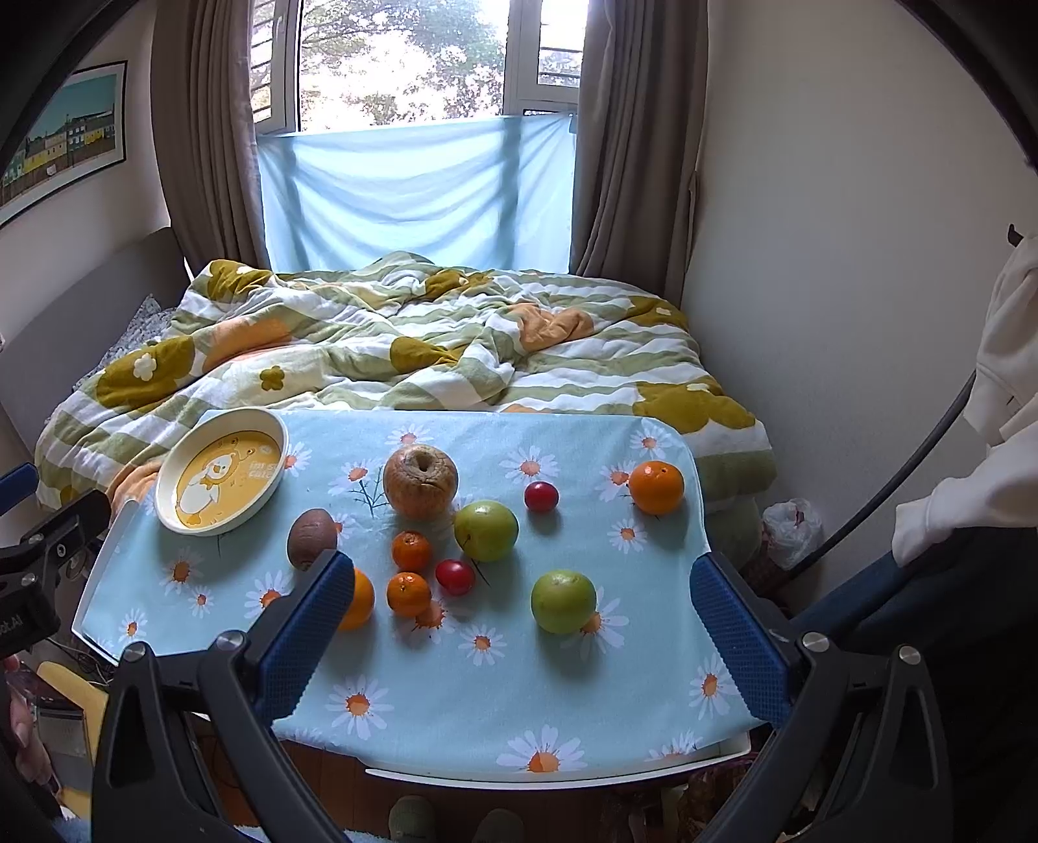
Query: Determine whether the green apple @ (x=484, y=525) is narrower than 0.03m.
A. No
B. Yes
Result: A. No
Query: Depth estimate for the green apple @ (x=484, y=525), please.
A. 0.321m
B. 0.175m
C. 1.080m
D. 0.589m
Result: A. 0.321m
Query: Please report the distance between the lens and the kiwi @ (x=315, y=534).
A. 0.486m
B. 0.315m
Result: B. 0.315m
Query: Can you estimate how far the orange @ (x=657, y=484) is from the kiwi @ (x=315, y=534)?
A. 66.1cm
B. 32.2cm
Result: B. 32.2cm
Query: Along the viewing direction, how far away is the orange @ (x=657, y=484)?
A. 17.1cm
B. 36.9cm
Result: B. 36.9cm
